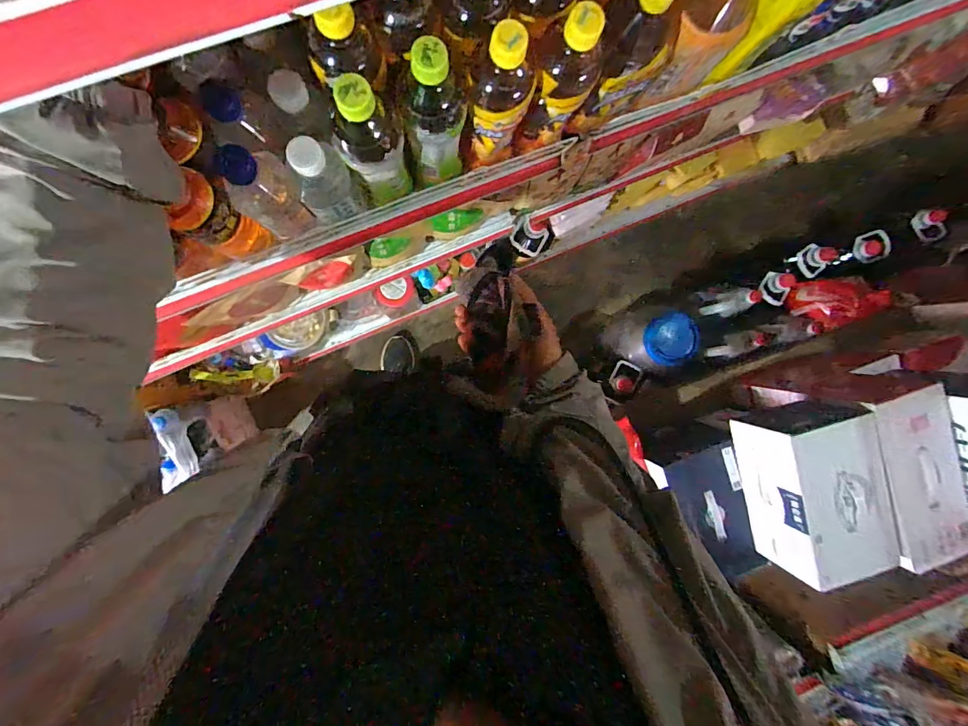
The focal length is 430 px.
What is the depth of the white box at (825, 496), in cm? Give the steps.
Edges: (797, 401), (835, 589)
Real size ≈ 35.4 cm
Size in pixels = sqrt((835 - 797)^2 + (589 - 401)^2) = 192 px
Distance from the camera = focal length * real size / size in pixels = 430 * 35.4 / 192 = 79.3 cm
